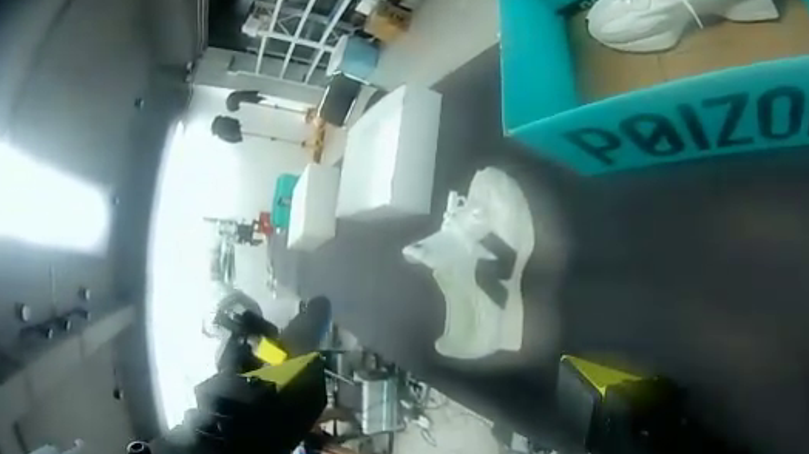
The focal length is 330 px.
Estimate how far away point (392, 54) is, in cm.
305.6
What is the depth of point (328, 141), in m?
4.354
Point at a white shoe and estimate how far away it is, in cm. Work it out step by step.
Pixel: (488, 224)
Endpoints: (453, 194), (507, 349)
Apparent span = √((507 - 453)² + (349 - 194)²) = 164 px
Real span ≈ 24.6 cm
Depth = focal length × real span / apparent span = 330 × 24.6 / 164 = 49.5 cm
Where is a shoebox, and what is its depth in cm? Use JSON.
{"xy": [587, 115], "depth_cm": 24.3}
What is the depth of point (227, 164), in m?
3.768
